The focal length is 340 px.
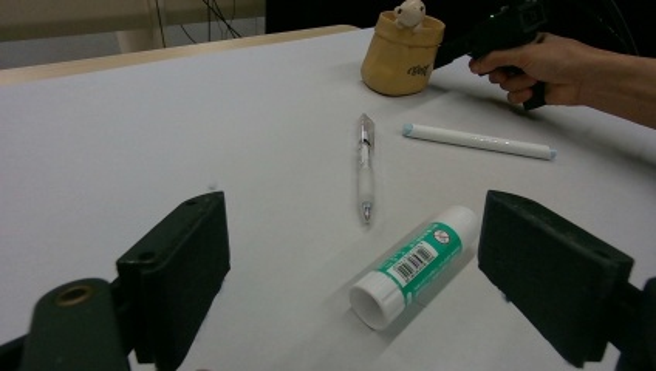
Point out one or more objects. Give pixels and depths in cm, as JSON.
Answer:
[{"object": "glue stick", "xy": [412, 263], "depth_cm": 17.4}]

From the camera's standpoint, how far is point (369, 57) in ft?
1.315

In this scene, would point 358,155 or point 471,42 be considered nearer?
point 358,155

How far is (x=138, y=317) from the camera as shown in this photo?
0.209 ft

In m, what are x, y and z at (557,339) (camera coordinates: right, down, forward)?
(0.051, 0.034, 0.074)

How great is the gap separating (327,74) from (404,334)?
1.129 ft

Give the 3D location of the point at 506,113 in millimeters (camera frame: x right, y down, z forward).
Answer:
(215, -87, 403)

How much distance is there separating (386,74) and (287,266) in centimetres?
28.0

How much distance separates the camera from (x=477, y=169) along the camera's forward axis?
0.300m

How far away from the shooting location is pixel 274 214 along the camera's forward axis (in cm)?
22.5

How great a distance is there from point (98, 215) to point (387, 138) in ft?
0.785

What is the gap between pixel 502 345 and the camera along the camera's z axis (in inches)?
6.73

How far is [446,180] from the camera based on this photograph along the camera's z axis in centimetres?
28.0

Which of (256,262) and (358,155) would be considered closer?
(256,262)

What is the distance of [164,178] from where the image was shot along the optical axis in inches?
9.40

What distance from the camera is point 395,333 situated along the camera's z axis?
0.556 feet

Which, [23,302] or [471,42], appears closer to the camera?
[23,302]

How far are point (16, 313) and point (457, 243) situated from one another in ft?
0.730
